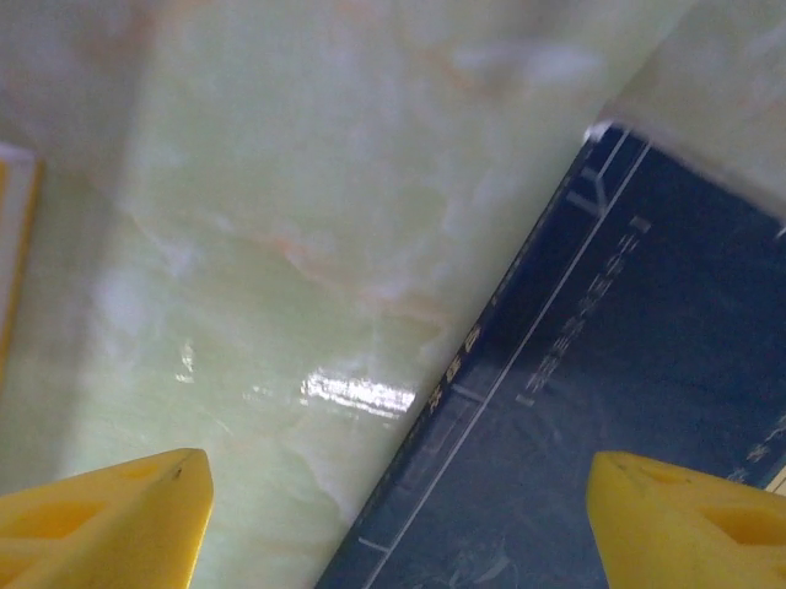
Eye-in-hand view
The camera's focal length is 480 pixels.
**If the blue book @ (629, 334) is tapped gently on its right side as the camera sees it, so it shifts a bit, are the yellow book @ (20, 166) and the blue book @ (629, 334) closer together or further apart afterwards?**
closer together

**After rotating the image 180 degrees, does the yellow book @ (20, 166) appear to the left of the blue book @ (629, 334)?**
no

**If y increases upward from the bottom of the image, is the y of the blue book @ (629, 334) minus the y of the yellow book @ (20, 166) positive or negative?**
negative

